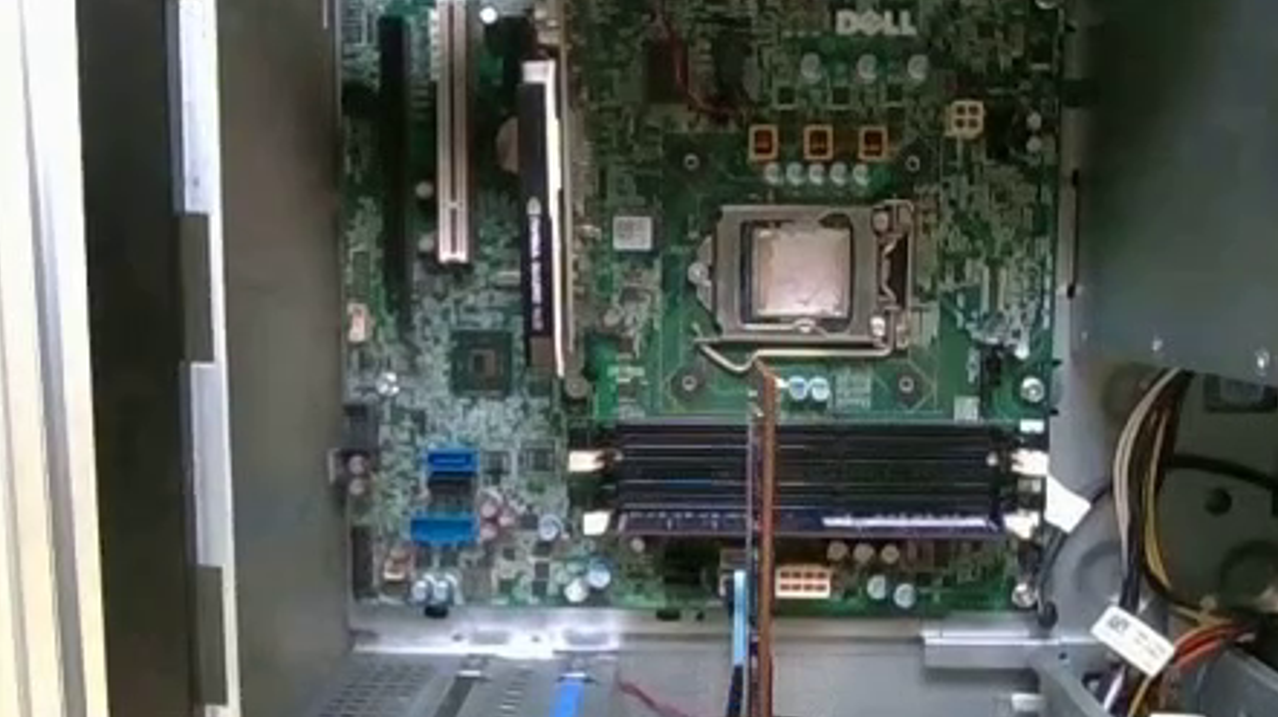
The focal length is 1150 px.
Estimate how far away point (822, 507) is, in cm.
38.7
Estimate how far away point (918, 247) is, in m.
0.390
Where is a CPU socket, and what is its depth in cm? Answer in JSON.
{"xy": [790, 273], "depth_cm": 38.6}
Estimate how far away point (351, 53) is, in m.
0.386
